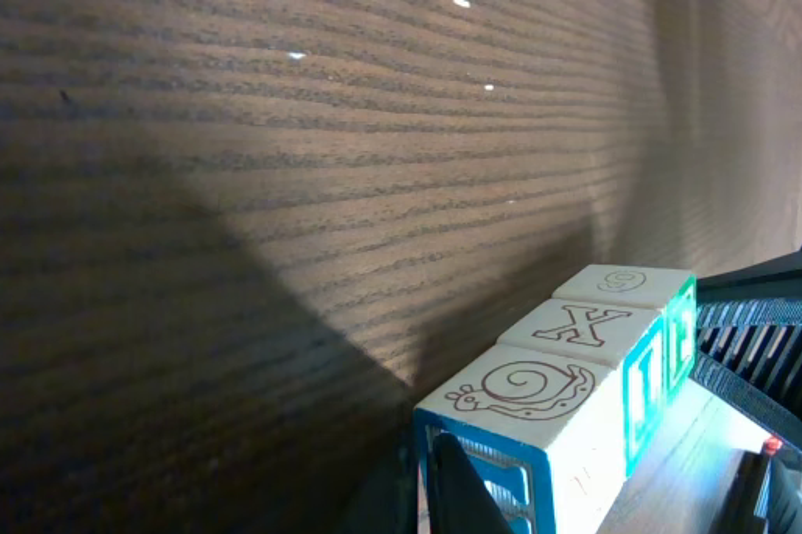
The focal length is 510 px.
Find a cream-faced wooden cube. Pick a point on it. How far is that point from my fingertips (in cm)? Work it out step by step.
Where the fingertips would meet: at (415, 459), depth ≈ 9.5 cm
Cream-faced wooden cube: at (530, 404), depth ≈ 9.0 cm
Forward = object depth − fingertip depth = 9.0 − 9.5 = -0.5 cm
Right of the fingertips ≈ 2.1 cm
Down from the fingertips ≈ -1.2 cm
Distance = √(forward² + right² + down²) = √((-0.5)² + 2.1² + (-1.2)²) = 2.5 cm
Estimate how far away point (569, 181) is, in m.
0.144
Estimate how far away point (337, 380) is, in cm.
8.5
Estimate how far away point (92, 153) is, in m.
0.055
